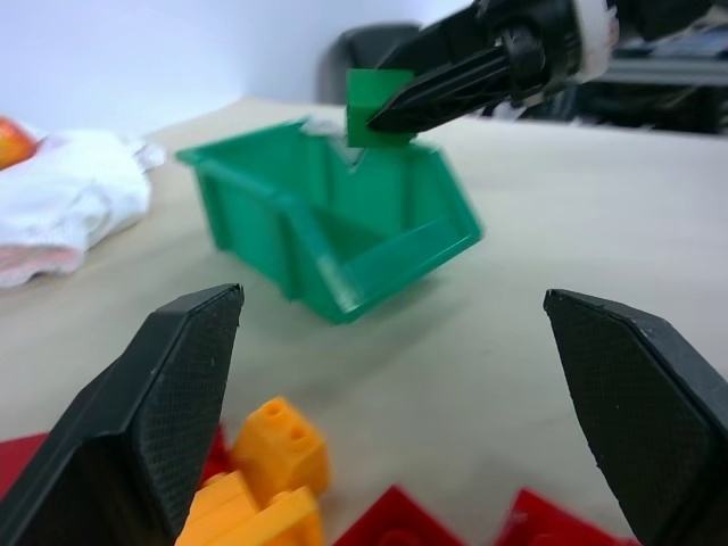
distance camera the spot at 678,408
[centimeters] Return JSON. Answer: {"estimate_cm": 6.2}
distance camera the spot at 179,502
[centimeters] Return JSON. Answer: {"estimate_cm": 6.6}
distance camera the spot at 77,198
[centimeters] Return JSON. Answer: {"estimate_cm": 34.7}
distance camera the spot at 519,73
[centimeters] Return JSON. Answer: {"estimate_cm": 20.5}
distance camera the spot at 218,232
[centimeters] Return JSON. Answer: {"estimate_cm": 32.6}
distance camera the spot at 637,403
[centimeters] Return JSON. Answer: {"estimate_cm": 6.9}
